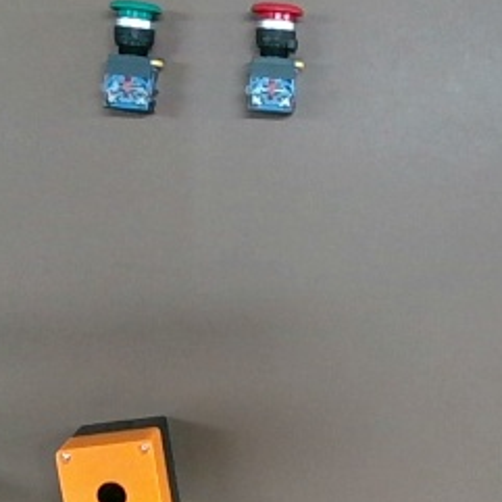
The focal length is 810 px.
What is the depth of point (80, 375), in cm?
64.3
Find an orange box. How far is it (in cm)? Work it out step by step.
Location: (115, 467)
Endpoints: (61, 491), (174, 477)
Apparent span = √((174 - 61)² + (491 - 477)²) = 114 px
True span ≈ 8.3 cm
Distance from the camera = focal length · true span / apparent span = 810 · 8.3 / 114 = 59.0 cm
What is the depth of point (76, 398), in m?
0.646
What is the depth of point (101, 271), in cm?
63.3
